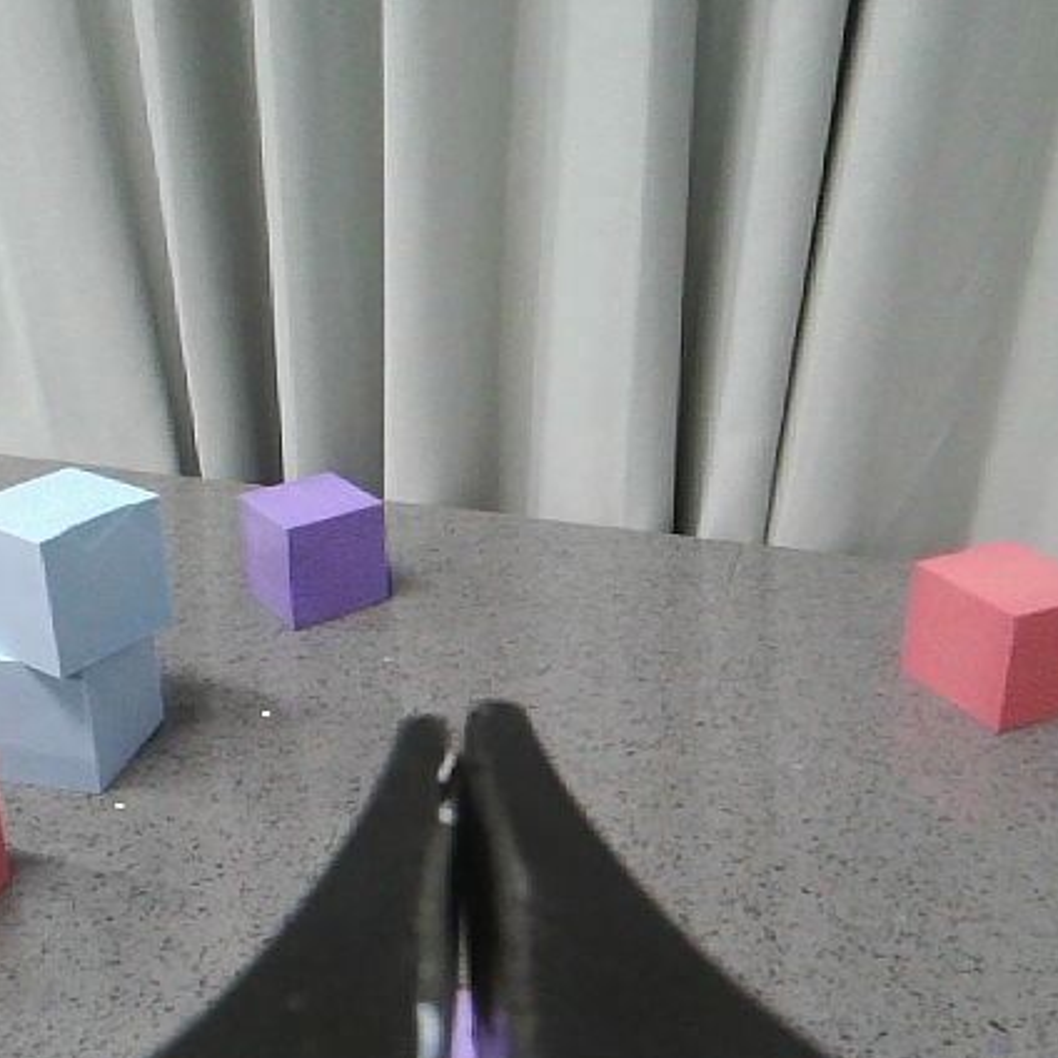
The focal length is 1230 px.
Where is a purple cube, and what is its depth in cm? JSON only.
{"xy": [313, 532], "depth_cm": 64.8}
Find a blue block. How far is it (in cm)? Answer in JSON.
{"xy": [63, 552], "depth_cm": 48.5}
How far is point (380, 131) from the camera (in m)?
0.80
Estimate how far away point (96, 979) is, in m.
0.43
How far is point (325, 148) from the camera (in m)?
0.79
